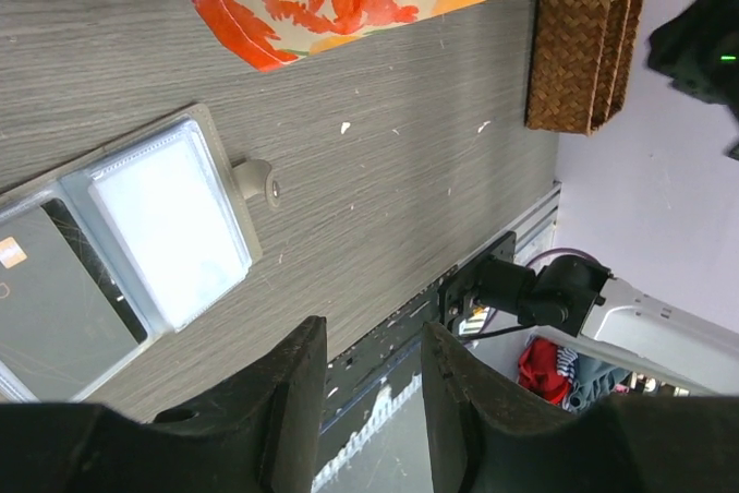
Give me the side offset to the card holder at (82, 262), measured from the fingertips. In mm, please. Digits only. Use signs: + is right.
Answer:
-131
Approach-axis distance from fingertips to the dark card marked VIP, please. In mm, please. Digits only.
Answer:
33
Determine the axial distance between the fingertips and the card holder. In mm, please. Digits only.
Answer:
53
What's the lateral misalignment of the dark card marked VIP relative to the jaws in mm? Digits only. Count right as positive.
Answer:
-145
